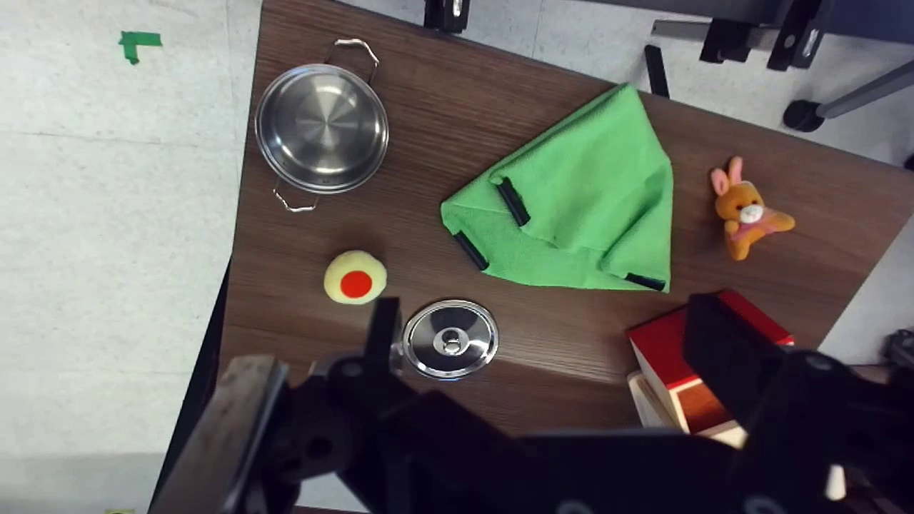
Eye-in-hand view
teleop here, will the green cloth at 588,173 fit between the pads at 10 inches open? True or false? true
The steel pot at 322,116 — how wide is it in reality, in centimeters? 10.0 centimeters
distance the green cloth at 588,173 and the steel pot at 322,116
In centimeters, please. 22.8 centimeters
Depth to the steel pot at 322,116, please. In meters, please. 0.413 meters
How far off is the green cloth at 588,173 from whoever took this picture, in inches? 18.0 inches
